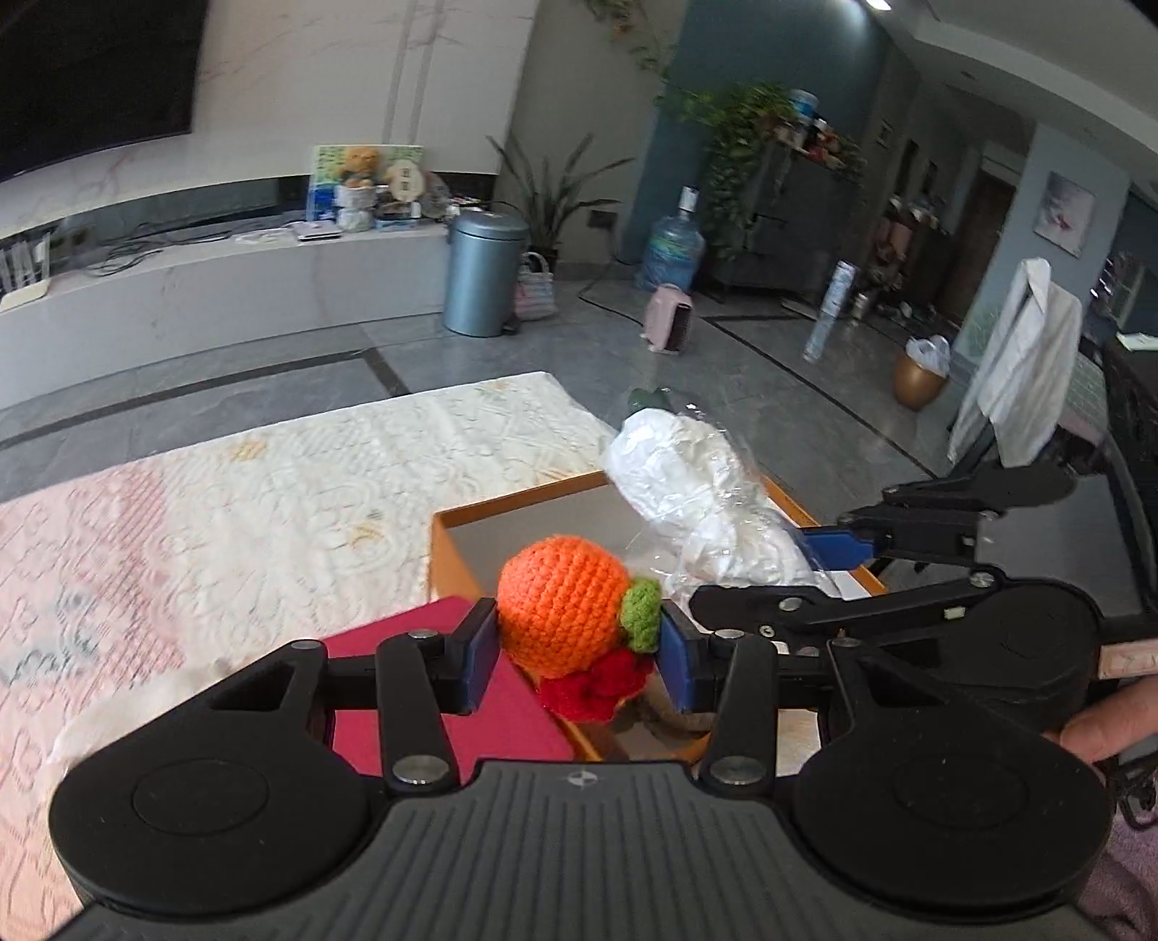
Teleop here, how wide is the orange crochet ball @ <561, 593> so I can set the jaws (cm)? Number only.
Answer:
3.2
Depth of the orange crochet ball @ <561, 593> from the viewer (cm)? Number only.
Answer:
13.3
